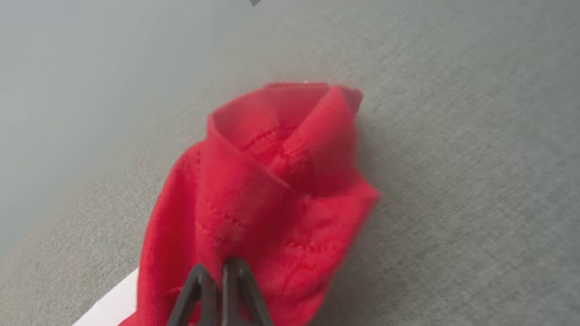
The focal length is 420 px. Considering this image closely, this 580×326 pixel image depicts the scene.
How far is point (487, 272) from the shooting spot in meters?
0.123

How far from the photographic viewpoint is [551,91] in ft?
0.499

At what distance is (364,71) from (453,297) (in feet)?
0.391

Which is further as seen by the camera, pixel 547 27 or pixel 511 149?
pixel 547 27

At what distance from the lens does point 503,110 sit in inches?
6.16

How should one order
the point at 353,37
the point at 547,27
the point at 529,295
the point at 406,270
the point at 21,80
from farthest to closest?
the point at 21,80
the point at 353,37
the point at 547,27
the point at 406,270
the point at 529,295

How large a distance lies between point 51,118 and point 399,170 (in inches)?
24.58

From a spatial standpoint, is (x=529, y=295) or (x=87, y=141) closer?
(x=529, y=295)

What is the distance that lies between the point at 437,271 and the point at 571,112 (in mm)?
63

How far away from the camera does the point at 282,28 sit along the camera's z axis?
0.298m

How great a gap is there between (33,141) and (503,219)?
68.7 cm

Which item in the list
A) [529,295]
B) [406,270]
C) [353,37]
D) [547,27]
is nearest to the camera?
[529,295]

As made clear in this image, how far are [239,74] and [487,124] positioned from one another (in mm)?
174

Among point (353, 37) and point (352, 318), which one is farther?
point (353, 37)

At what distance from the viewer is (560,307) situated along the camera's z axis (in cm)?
11.0

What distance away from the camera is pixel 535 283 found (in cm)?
11.6

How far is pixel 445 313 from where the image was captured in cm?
12.1

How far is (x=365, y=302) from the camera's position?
0.135m

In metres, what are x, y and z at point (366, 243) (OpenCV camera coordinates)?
(0.026, 0.028, 0.148)

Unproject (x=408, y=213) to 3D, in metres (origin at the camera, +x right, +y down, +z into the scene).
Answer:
(0.039, 0.018, 0.148)

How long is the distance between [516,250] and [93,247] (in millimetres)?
232

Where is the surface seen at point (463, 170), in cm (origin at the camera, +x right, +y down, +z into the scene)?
(5.6, 0.3, 14.9)

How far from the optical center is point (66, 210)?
0.332m
